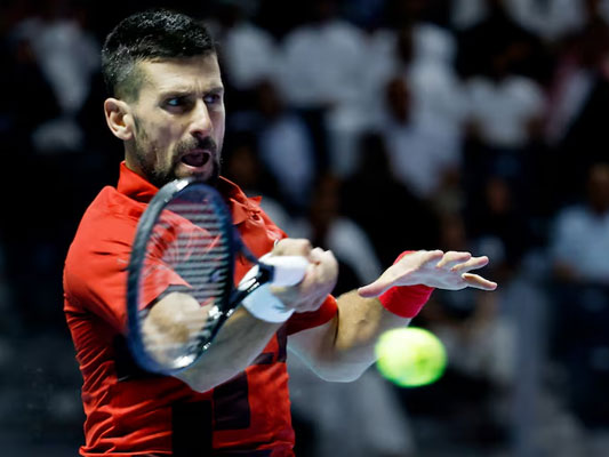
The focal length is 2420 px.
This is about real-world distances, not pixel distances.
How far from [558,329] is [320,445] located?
70.4 inches

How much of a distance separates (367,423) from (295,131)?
371 cm

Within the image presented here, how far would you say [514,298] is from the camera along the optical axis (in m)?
14.4

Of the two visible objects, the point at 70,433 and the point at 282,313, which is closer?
the point at 282,313

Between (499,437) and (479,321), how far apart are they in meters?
0.74

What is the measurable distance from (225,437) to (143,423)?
0.71 feet

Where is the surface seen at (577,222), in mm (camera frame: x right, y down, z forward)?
(1924, -44, 17082)

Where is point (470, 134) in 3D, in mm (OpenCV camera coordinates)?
(1232, -701, 18018)

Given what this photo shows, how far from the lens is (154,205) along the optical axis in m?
5.04

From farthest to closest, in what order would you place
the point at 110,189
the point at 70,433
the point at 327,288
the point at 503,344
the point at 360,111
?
the point at 360,111
the point at 503,344
the point at 70,433
the point at 110,189
the point at 327,288

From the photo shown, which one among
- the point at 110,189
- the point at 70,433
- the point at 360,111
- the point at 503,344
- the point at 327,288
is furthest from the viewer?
the point at 360,111

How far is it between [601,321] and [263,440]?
9.02 meters

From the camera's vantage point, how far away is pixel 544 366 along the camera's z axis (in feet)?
47.5

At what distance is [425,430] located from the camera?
1448cm

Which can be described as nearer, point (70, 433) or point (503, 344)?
point (70, 433)

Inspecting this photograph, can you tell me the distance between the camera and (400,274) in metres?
5.95

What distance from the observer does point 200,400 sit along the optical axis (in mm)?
5789

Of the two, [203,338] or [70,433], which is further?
[70,433]

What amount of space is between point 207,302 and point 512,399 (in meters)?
9.16

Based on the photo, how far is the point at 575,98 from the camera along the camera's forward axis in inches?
761

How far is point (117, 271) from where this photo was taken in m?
5.60

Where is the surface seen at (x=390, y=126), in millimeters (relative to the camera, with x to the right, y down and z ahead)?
(633, -756, 17908)

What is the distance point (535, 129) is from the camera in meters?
18.6
